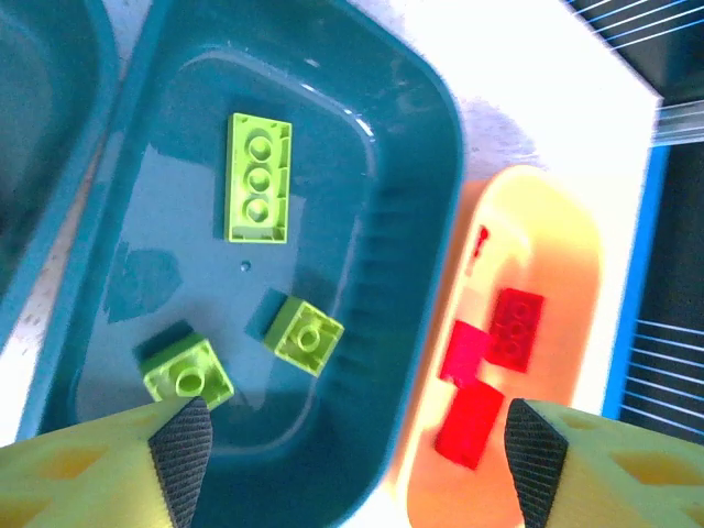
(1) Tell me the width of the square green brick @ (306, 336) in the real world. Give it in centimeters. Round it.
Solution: 4
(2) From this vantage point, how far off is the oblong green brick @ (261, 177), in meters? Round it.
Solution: 0.22
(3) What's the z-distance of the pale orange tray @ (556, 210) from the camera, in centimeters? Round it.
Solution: 32
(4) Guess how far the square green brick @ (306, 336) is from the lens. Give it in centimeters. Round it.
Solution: 24
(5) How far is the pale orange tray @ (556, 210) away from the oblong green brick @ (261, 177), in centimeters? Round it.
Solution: 22
